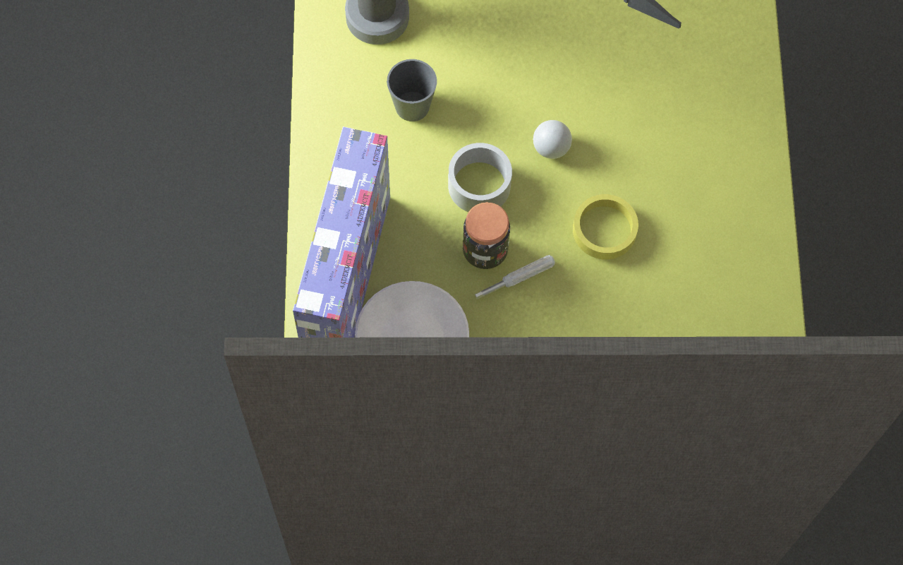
How far back from the lens is the ball at pixel (552, 139)?
about 2.50 metres
For this image, determine the depth of the point at (389, 286).
about 2.44 metres
Is the point at (377, 136) further away from the camera than the point at (848, 165)?
no
What is the distance between the camera and the cup at pixel (412, 88)?
about 2.58 metres
The screwdriver at pixel (520, 275) is how far from the camera?
about 2.46 metres
